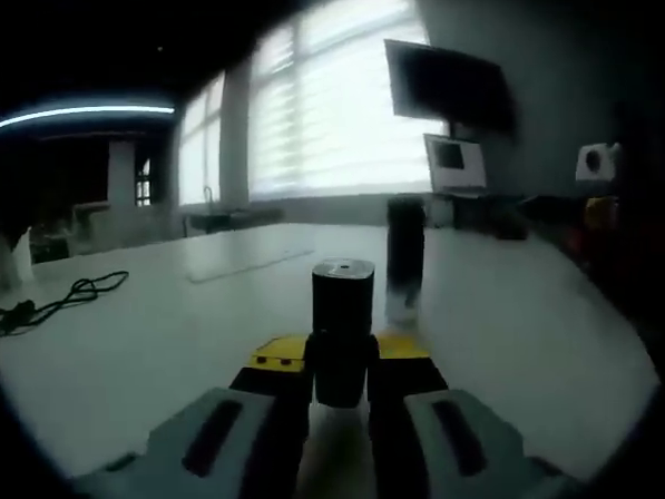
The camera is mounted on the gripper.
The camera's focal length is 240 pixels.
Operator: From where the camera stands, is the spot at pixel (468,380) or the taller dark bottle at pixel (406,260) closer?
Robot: spot at pixel (468,380)
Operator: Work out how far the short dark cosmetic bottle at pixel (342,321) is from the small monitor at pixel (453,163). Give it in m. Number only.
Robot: 1.00
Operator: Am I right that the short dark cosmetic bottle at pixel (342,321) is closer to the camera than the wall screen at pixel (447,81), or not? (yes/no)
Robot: Yes.
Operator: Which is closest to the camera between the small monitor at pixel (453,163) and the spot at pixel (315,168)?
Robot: small monitor at pixel (453,163)
